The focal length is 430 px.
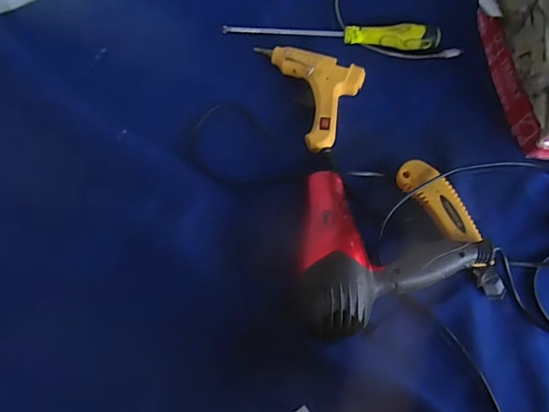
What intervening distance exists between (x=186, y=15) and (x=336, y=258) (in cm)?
35.0

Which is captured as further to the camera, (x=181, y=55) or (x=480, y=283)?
(x=181, y=55)

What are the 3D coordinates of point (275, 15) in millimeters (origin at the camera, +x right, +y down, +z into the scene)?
(2, -226, 510)

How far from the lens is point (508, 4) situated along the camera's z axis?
0.46 m

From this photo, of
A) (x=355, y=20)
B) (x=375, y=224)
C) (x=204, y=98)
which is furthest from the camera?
(x=355, y=20)

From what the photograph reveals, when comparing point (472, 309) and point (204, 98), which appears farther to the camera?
point (204, 98)

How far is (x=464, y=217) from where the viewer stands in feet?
1.33

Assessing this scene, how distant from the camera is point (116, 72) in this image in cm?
48.0

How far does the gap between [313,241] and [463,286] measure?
155mm

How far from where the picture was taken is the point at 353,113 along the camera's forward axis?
464 mm

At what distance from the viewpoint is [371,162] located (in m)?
0.45

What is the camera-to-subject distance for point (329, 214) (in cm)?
37.2

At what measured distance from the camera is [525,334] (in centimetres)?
38.1

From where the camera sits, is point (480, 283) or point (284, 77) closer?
point (480, 283)

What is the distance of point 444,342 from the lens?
377 millimetres

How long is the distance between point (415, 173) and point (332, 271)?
0.500ft

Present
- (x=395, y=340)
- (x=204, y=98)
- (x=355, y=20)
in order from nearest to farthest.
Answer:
(x=395, y=340), (x=204, y=98), (x=355, y=20)

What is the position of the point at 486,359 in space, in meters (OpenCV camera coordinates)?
(0.188, 0.136, 0.373)

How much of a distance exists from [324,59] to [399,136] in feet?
0.38

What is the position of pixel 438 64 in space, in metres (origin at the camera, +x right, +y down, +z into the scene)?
(0.190, -0.164, 0.489)

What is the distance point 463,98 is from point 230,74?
10.37 inches

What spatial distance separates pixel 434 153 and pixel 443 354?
0.665 feet

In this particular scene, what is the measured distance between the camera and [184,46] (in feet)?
1.63
